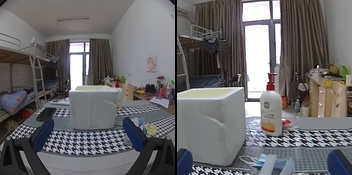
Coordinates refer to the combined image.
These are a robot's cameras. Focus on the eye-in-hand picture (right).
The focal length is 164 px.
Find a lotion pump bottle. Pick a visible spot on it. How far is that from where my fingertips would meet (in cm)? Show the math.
Where the fingertips would meet: pixel (260, 148), depth ≈ 12.9 cm
Lotion pump bottle: pixel (271, 113), depth ≈ 48.5 cm
Forward = object depth - fingertip depth = 48.5 - 12.9 = 35.6 cm
Right of the fingertips ≈ 3.4 cm
Down from the fingertips ≈ -0.9 cm
Total distance = sqrt(forward^2 + right^2 + down^2) = sqrt(35.6^2 + 3.4^2 + (-0.9)^2) = 35.8 cm
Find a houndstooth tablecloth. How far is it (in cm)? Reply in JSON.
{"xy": [325, 138], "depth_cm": 46.9}
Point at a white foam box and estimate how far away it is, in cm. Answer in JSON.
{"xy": [206, 126], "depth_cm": 32.7}
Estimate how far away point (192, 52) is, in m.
3.869
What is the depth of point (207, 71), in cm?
393.6
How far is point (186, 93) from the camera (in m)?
0.432
